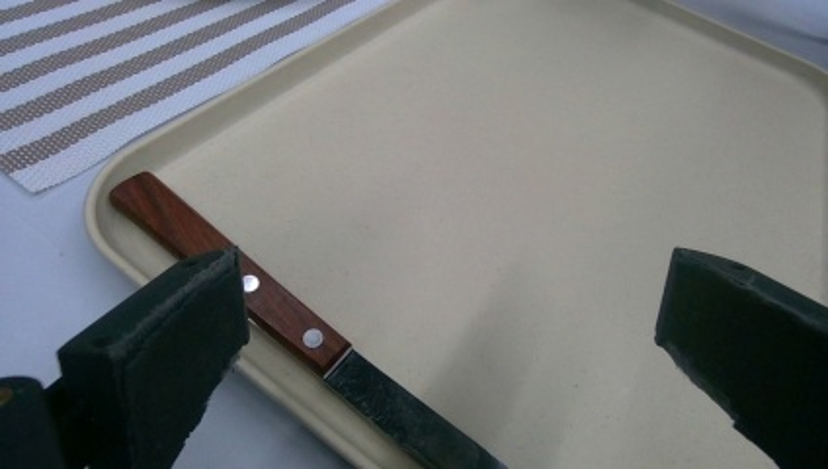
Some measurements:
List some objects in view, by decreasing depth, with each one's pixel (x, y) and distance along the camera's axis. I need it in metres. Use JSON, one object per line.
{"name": "striped placemat", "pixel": [81, 81], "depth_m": 0.188}
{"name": "beige tray", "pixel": [491, 202], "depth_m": 0.186}
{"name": "knife with wooden handle", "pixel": [143, 198], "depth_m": 0.145}

